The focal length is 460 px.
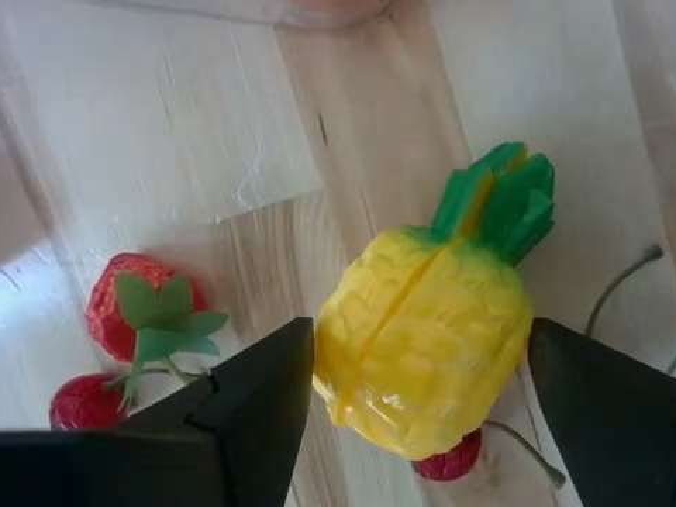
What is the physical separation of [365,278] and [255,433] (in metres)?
0.045

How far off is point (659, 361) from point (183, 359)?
14.7 centimetres

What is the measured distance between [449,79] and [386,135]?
0.075ft

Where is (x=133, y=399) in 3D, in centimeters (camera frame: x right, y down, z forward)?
(-7.1, 5.1, 16.6)

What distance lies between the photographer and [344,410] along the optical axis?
3.98 inches

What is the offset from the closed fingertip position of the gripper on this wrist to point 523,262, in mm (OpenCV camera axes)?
(32, -18, 16)

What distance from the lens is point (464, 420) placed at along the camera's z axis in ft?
0.315

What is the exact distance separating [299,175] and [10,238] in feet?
0.364

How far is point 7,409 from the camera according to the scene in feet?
0.612

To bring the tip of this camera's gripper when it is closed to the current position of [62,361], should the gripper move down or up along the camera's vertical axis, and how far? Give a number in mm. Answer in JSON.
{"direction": "down", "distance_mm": 19}

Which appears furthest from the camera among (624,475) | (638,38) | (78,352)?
(78,352)

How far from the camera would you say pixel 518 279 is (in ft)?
0.330

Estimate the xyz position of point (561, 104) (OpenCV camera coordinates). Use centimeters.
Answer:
(5.9, -3.9, 11.5)

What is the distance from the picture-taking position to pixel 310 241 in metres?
0.141

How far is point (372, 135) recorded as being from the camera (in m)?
0.131

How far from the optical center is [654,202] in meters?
0.112

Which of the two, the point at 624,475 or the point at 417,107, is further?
the point at 417,107

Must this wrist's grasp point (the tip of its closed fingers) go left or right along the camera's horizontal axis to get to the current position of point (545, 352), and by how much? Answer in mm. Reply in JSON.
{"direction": "right", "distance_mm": 24}

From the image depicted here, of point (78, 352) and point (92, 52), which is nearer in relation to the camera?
point (92, 52)

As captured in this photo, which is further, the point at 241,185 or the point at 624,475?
the point at 241,185

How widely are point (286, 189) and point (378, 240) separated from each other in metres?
0.043

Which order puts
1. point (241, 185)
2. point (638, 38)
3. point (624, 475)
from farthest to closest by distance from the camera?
point (241, 185) > point (638, 38) > point (624, 475)

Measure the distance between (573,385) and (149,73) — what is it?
0.477ft

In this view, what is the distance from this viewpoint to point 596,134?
0.373 feet

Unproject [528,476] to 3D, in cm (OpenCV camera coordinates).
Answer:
(5.9, 6.9, 13.4)

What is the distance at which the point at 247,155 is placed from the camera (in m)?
0.142

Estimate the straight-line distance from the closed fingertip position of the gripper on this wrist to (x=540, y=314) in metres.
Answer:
0.041
